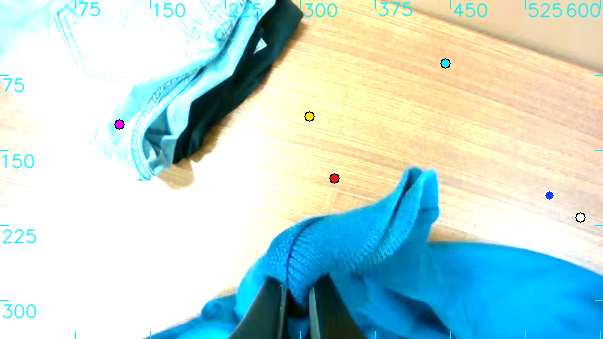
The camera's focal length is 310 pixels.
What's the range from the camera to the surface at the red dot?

About 14.9 inches

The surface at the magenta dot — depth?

About 11.7 inches

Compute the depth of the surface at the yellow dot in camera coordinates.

About 15.5 inches

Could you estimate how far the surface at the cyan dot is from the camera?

About 16.6 inches

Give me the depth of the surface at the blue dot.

About 15.6 inches

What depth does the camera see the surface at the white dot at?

About 15.5 inches

